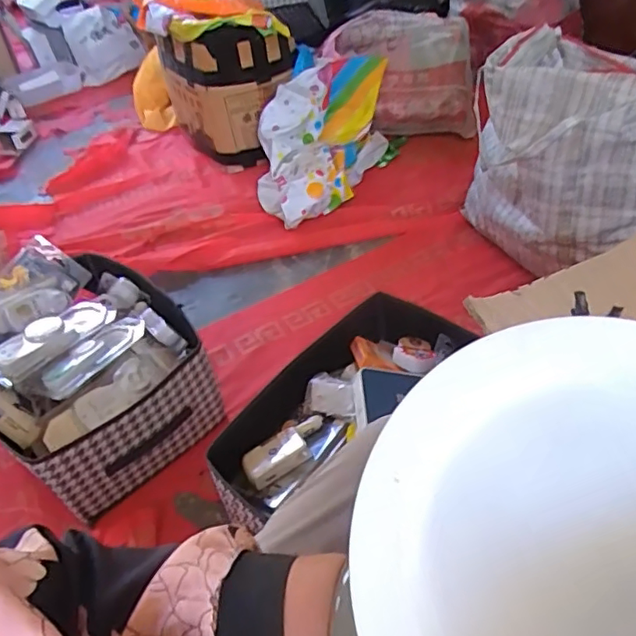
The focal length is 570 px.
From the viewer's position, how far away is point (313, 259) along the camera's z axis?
1374 millimetres

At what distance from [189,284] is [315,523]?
106.4 centimetres

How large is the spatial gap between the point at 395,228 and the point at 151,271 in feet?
2.032

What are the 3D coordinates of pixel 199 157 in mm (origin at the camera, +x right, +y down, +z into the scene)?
(-387, -527, 1875)

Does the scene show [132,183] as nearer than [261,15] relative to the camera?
No

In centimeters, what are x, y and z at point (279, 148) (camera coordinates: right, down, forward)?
(-11.2, -50.3, 167.4)

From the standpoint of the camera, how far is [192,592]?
29.7 centimetres

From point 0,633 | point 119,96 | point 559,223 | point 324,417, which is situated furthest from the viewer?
point 119,96

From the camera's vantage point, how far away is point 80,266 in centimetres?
116.8

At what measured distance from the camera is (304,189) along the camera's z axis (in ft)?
4.647

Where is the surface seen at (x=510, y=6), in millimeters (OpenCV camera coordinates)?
(611, -991, 1737)

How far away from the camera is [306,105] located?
1586 mm

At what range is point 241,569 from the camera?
31.7cm

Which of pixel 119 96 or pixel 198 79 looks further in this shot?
pixel 119 96

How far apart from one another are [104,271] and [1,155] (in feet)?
4.257

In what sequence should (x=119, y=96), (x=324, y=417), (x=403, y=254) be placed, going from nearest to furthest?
(x=324, y=417)
(x=403, y=254)
(x=119, y=96)

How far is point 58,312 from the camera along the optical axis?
1068 millimetres

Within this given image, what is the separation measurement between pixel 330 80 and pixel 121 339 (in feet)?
3.371

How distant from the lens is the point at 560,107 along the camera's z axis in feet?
3.061

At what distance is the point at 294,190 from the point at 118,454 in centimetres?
81.1

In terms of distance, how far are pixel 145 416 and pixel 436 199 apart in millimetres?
947

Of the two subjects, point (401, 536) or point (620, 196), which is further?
point (620, 196)

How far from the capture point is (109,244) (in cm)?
152.9
